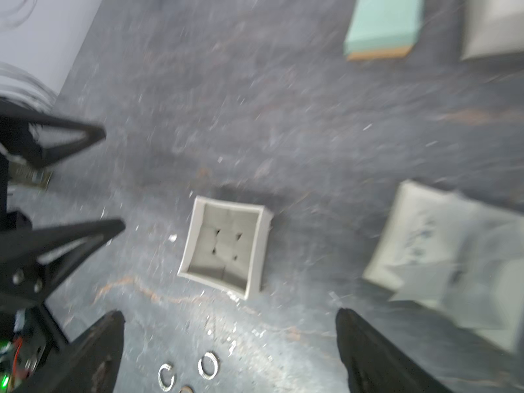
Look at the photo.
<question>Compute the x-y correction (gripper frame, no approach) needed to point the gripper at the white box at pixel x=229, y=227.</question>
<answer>left by 0.3cm; down by 3.7cm</answer>
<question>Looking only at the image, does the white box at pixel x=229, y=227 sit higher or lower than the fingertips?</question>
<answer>higher</answer>
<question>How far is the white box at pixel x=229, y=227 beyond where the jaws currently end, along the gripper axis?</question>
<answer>12.2cm</answer>
